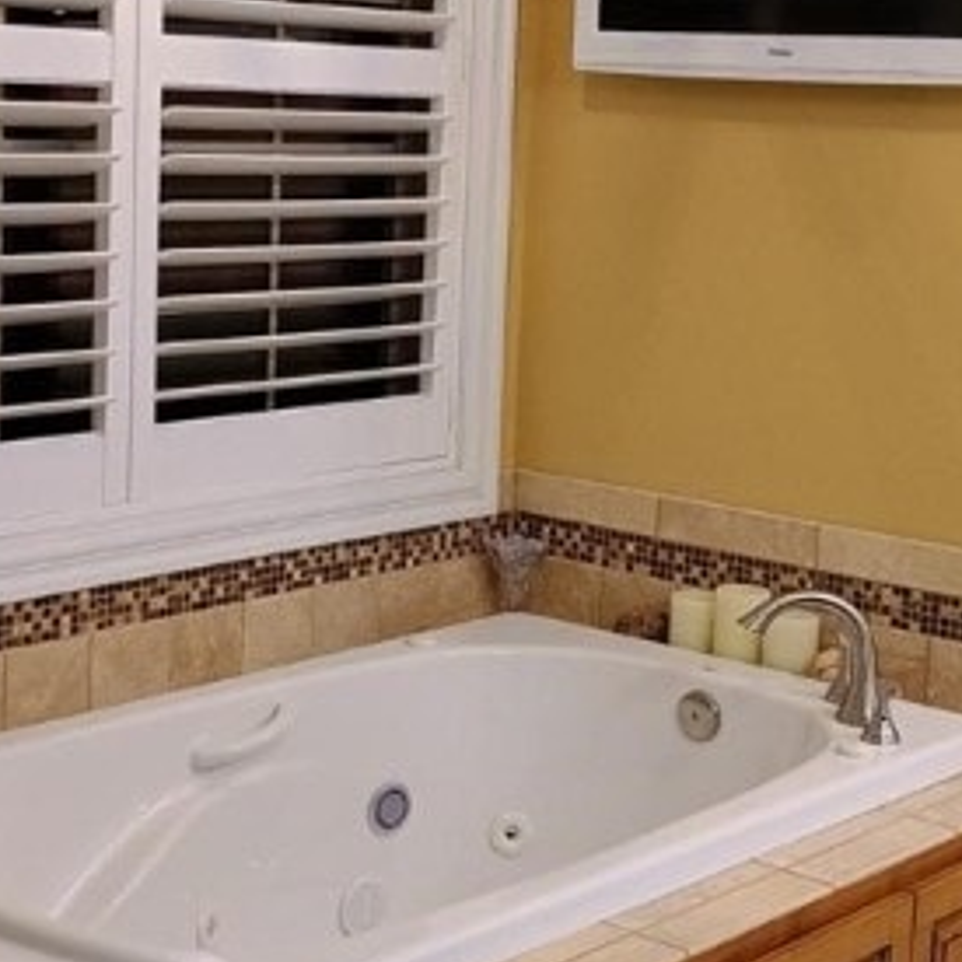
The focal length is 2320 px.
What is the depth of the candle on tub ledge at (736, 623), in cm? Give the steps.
Opposite edges: (740, 583), (740, 663)
True size ≈ 13.3 cm
Size in the image = 663 - 583 = 80 px
Distance from the camera = focal length × true size / size in the image = 2320 × 13.3 / 80 = 385.7 cm
